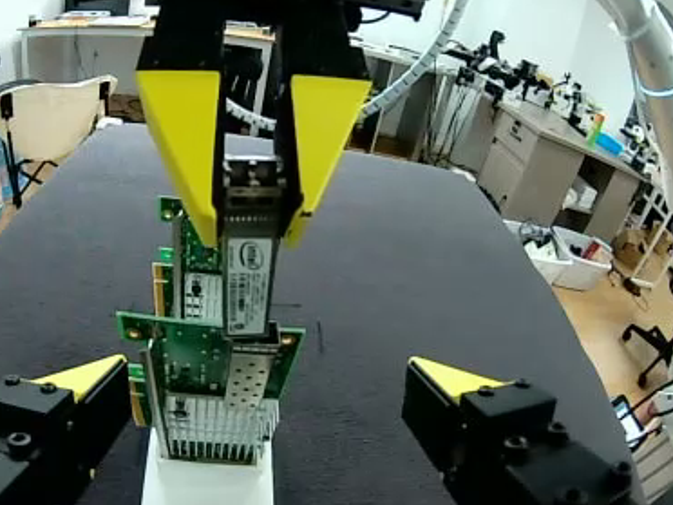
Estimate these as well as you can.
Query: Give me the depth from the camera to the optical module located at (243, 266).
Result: 10.7 cm
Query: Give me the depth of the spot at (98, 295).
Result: 28.3 cm
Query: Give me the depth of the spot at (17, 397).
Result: 5.5 cm
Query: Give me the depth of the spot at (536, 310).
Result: 43.2 cm
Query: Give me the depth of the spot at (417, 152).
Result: 282.1 cm
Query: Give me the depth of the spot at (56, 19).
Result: 182.8 cm
